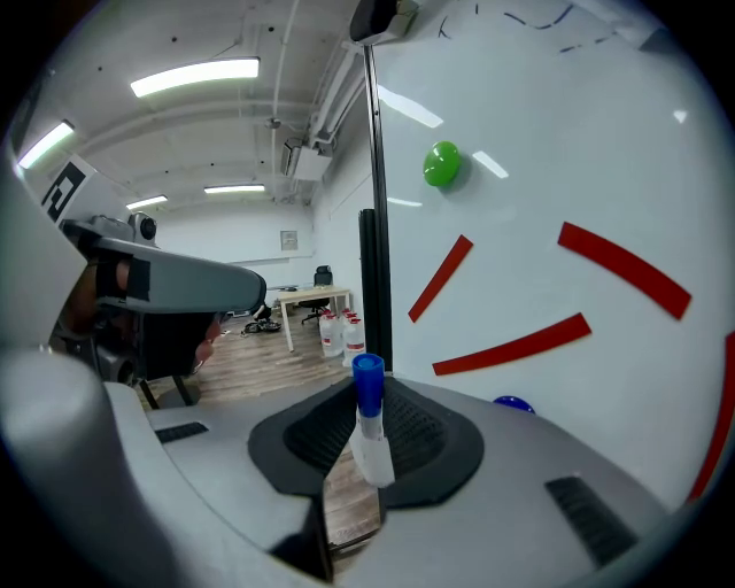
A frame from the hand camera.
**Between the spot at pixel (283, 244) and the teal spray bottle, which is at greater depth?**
Not in the image

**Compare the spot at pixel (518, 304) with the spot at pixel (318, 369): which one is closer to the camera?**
The spot at pixel (518, 304)

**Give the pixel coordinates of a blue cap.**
(369, 387)

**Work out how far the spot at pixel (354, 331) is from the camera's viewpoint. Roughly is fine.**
188 centimeters

